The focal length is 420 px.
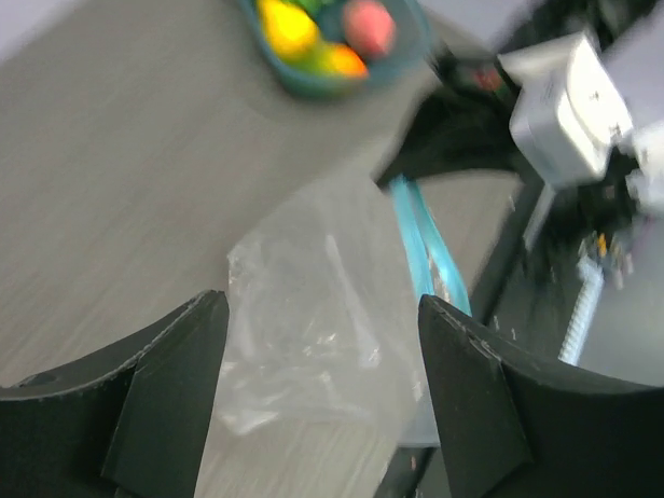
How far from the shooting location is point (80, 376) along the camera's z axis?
0.254ft

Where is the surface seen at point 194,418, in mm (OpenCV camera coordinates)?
(-37, 45, 113)

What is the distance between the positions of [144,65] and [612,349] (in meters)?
0.774

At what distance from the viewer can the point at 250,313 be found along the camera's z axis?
512mm

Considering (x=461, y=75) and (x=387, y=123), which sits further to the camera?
(x=387, y=123)

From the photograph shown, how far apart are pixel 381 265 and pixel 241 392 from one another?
23.5 cm

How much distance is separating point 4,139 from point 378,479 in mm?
613

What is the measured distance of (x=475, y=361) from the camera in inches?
3.60

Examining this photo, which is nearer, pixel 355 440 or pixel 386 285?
pixel 355 440

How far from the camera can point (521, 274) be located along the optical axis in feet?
1.961

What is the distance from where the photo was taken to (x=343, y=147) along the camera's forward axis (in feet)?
2.019

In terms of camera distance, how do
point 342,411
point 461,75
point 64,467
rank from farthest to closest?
point 342,411
point 461,75
point 64,467

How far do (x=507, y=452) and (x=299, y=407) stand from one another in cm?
44.0

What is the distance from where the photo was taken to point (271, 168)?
1.910 feet

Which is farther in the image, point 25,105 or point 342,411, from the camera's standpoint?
point 25,105

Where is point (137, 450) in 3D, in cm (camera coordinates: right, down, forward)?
(-3.7, 3.8, 7.9)

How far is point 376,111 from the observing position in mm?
649

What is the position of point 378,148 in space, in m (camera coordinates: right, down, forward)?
(0.069, -0.149, 0.626)

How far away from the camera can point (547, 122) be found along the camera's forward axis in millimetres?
180

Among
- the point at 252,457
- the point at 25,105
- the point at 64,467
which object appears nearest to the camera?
the point at 64,467

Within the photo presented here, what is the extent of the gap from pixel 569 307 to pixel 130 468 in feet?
2.092

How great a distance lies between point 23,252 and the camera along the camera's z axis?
485 mm

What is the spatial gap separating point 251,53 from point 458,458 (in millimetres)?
660
